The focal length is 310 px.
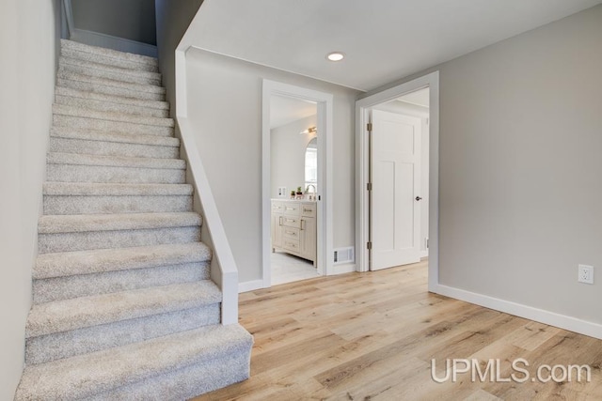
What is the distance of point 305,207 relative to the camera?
13.5 ft

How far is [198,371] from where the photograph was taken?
1.45 meters

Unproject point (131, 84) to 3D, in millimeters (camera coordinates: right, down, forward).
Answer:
(-1620, -1113, 2994)

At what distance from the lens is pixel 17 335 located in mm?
1144

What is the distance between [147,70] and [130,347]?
2954 millimetres

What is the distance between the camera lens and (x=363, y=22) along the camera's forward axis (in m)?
2.22

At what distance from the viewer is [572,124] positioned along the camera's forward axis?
2.10 m

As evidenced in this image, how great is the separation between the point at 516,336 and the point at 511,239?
730mm

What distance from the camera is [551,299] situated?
222 cm

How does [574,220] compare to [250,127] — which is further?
[250,127]

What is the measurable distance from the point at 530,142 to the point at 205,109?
2.62 meters

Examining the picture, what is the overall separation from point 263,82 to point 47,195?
2024 millimetres

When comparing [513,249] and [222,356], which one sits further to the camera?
[513,249]

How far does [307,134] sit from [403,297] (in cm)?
335

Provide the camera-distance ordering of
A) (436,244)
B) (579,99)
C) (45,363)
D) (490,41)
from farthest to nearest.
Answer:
(436,244) → (490,41) → (579,99) → (45,363)

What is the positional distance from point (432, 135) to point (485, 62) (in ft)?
2.30

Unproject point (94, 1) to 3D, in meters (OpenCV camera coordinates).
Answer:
(-2.70, -2.61, 4.10)

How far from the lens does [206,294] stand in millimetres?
1658

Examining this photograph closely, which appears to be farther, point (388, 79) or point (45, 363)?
point (388, 79)

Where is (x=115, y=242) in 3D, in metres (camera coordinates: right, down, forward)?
(-1.10, 0.25, 1.85)

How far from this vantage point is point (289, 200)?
450 cm

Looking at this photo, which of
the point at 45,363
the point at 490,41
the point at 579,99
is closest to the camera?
the point at 45,363

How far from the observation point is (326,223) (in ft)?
11.6
